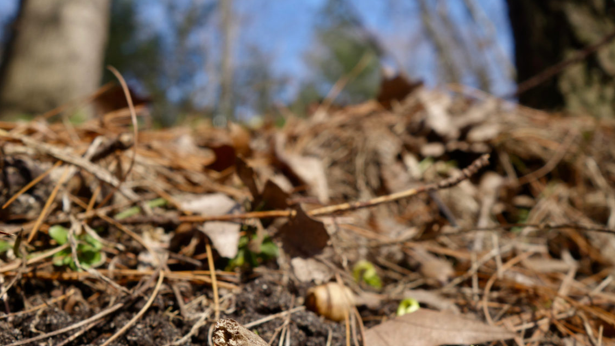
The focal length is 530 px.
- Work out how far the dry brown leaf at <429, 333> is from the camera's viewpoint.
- 19.0 centimeters
